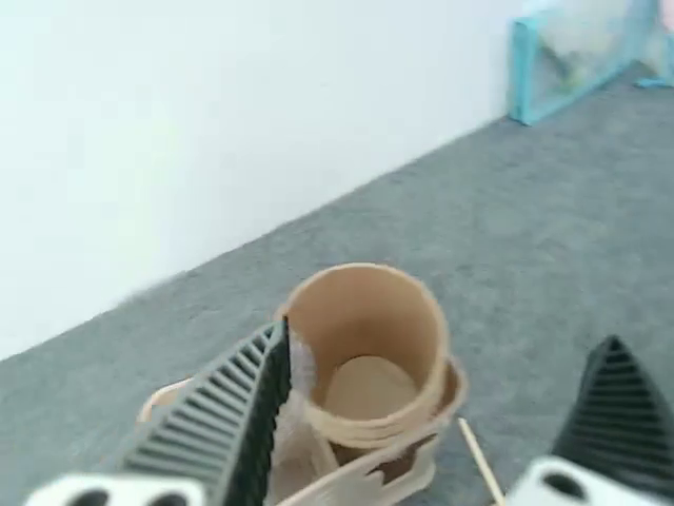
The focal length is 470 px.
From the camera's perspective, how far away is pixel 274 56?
413mm

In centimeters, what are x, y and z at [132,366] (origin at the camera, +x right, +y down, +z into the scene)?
(-18.3, 9.8, 42.6)

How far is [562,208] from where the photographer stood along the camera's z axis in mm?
465

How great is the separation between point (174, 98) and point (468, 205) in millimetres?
292

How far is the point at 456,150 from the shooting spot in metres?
0.527

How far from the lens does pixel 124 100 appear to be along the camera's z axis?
37.6 centimetres

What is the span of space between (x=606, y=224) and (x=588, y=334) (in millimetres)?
123

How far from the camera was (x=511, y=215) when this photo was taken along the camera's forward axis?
1.530 ft

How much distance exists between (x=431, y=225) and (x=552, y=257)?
11.4cm

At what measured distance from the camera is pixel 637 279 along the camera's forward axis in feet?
1.346

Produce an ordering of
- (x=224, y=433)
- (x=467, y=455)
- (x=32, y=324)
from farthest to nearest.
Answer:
(x=32, y=324) → (x=467, y=455) → (x=224, y=433)

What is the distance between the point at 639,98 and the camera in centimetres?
54.5

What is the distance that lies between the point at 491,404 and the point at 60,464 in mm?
345

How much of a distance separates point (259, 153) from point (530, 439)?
337 millimetres

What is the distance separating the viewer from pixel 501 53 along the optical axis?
53.5 cm

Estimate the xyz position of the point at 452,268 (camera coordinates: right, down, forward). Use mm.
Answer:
(107, 11, 438)

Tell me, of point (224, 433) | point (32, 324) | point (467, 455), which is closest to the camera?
point (224, 433)

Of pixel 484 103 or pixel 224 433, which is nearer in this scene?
pixel 224 433

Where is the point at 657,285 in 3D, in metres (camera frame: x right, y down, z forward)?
(0.274, 0.024, 0.405)

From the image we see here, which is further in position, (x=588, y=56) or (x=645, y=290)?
(x=588, y=56)

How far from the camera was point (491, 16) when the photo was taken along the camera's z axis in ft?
1.636

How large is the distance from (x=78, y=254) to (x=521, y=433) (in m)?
0.406
